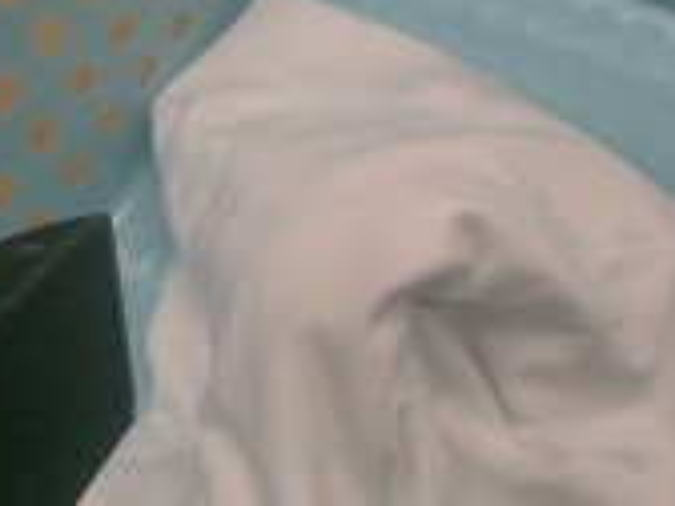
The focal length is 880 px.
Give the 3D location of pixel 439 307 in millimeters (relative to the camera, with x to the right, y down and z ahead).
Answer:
(19, 10, 161)

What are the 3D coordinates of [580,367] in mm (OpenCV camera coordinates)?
(48, 22, 168)

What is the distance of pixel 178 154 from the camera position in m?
0.21

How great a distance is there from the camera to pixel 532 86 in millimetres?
225

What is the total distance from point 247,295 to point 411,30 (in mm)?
116

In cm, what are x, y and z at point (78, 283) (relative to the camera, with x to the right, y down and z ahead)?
(-2.2, 0.2, 8.0)

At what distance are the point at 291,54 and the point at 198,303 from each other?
0.07 metres

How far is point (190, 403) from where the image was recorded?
201mm

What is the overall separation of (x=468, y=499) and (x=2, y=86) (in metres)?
0.12

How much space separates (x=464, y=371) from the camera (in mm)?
167

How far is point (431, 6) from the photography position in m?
0.24

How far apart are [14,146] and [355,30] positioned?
0.281 feet

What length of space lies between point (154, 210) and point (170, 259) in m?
0.01

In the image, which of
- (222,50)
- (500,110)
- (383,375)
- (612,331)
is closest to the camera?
(383,375)

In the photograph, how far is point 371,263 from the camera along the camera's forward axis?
0.15 meters

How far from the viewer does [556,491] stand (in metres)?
0.16

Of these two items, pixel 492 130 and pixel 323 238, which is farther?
pixel 492 130

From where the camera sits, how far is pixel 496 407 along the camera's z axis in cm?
16.9

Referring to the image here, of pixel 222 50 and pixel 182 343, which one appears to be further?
pixel 222 50

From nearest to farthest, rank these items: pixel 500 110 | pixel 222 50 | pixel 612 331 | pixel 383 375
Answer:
pixel 383 375, pixel 612 331, pixel 500 110, pixel 222 50

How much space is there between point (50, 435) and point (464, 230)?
0.286 feet

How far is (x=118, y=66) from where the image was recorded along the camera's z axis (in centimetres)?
21.0

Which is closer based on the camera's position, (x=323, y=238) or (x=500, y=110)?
(x=323, y=238)
